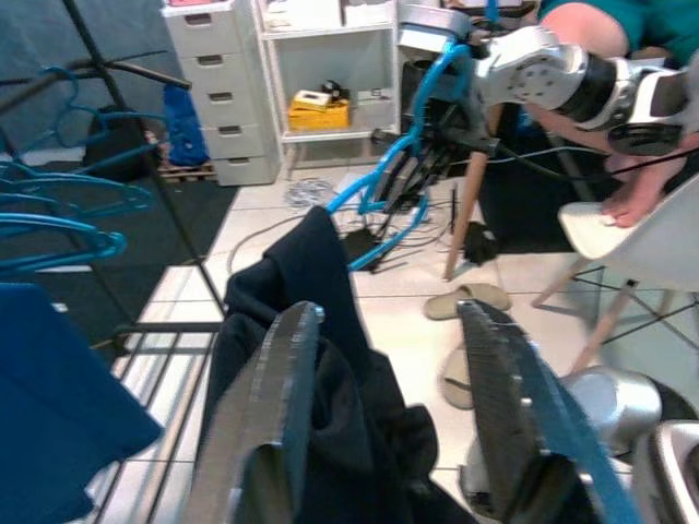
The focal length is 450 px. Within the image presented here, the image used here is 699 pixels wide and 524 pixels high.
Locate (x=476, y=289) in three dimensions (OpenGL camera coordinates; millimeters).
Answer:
(359, -83, -1308)

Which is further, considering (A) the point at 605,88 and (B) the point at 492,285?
(B) the point at 492,285

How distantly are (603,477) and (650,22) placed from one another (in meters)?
1.008

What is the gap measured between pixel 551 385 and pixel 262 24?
5.816ft

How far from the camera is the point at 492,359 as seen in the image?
86 millimetres

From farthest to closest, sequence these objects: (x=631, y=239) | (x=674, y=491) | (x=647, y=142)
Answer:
(x=631, y=239), (x=647, y=142), (x=674, y=491)

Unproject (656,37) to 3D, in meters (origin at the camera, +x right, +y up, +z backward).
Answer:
(0.547, 0.404, -0.810)

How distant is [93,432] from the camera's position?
54.8 centimetres

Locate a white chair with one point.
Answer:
[623, 234]

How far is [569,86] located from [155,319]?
126.3 centimetres

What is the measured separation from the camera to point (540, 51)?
1.154 ft

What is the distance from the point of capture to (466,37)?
320mm

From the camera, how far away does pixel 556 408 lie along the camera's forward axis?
0.071 meters

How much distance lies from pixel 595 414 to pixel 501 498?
1.186 ft

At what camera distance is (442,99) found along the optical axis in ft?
1.151

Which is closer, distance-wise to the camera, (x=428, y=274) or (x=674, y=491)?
(x=674, y=491)

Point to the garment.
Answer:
(334,281)

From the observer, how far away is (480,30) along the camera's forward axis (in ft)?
1.112

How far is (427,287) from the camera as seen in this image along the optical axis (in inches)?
53.22
